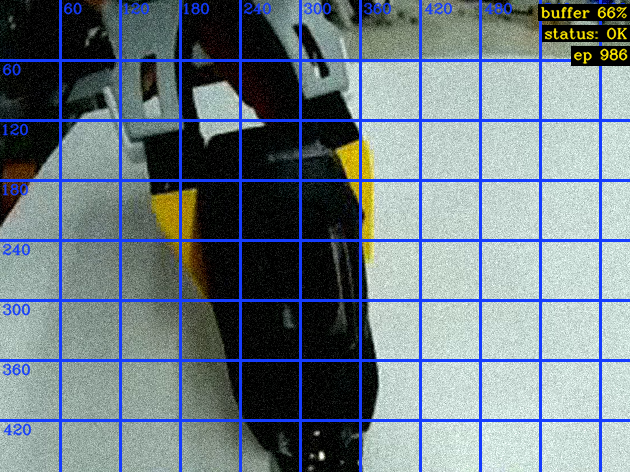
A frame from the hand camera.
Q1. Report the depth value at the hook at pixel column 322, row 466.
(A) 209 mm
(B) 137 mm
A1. B

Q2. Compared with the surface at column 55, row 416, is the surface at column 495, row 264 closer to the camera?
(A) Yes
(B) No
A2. B

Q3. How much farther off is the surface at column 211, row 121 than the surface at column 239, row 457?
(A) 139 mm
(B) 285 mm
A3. B

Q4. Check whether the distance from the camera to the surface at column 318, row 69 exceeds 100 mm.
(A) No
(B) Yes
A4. B

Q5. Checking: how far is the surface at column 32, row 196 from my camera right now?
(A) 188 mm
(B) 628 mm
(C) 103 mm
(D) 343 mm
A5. D

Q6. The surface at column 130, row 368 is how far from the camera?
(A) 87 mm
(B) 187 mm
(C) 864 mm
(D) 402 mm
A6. B

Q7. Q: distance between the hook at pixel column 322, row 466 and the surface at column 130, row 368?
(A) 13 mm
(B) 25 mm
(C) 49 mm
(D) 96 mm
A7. D

